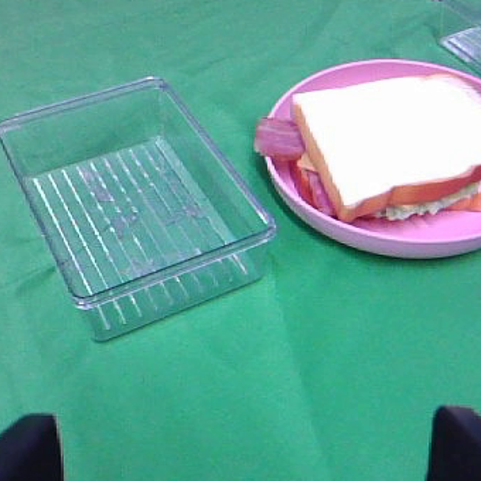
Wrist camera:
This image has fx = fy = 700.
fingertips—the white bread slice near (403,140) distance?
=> approx. 40.5 cm
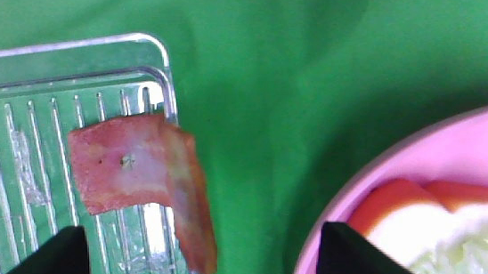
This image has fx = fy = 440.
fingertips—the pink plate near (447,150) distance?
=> approx. 12.8 cm
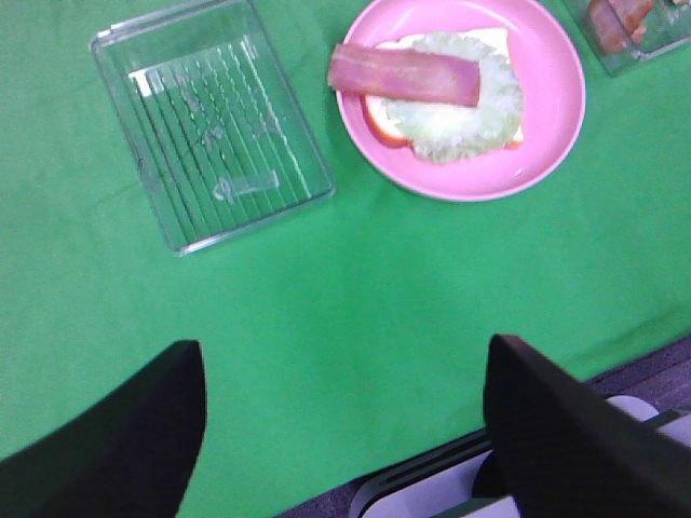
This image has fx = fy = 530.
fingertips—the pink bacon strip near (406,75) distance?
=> approx. 36.3 cm
